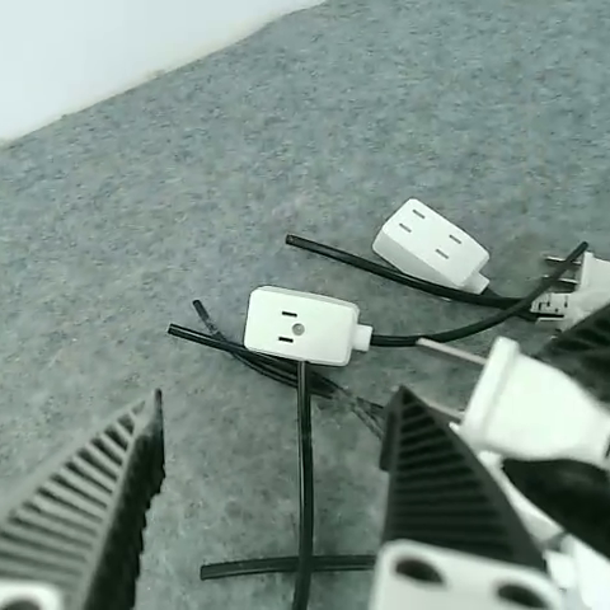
Please tell me how long the plug at (420, 242) is. [centimeters] A rough figure will do. Reply in plain English.
It's 6 cm long.
Could you estimate how far the plug at (420, 242) is from the camera (centimeters)? A rough figure will do. Reply in plain English.
28 cm from the camera.
Does the plug at (420, 242) fit in 7 cm of space side to side? (Y/N)
Y
